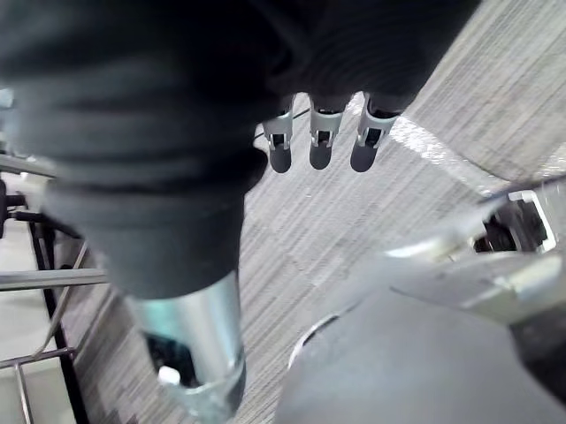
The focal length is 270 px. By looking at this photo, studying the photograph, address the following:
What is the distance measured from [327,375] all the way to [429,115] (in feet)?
2.035

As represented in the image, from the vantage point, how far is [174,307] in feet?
0.223

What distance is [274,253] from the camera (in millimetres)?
769

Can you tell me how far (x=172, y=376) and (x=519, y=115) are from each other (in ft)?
2.266

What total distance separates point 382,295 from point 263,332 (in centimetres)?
64.4

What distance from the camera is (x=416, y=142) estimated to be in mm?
593

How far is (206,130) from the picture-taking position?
51 millimetres

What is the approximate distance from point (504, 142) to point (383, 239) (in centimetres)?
29.1

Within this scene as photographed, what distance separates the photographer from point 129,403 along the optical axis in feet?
3.490

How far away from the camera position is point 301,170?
744mm

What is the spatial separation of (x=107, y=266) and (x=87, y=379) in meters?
1.651

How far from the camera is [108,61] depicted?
41 millimetres

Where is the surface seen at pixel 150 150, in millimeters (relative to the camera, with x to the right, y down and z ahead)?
(-23, -13, 50)

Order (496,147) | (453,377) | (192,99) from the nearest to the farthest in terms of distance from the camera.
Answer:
(192,99) → (453,377) → (496,147)

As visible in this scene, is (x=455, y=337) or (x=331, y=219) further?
(x=331, y=219)

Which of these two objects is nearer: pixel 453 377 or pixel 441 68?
pixel 453 377

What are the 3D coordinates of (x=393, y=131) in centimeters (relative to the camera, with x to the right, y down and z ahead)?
(27.3, -21.1, 62.2)

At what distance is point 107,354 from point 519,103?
5.288 feet

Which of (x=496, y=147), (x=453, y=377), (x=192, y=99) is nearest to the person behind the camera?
(x=192, y=99)

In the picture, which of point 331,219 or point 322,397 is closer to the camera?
point 322,397

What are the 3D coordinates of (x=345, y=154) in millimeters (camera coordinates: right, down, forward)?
(175, -172, 679)

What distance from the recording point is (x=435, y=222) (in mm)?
562

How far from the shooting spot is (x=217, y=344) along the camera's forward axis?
0.247 feet
